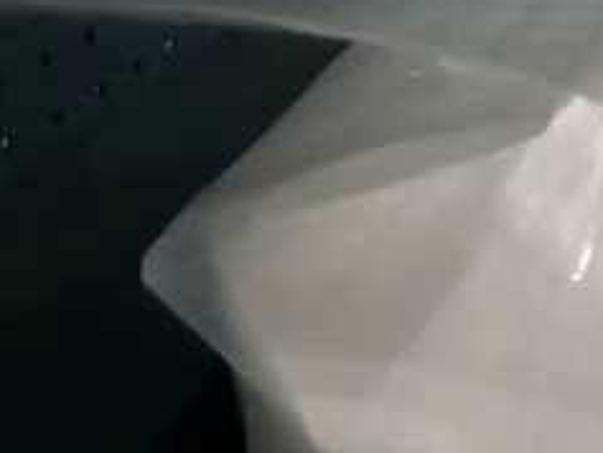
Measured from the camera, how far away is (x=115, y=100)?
40.9 centimetres

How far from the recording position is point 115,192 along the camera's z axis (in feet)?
1.208

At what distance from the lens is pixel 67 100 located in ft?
1.277

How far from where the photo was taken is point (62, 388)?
29.8cm

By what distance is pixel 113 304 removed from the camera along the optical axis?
32.7 centimetres

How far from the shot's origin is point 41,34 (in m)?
0.374

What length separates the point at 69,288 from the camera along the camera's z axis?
32.9 centimetres

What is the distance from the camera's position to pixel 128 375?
11.97 inches

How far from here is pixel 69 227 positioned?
1.152 feet
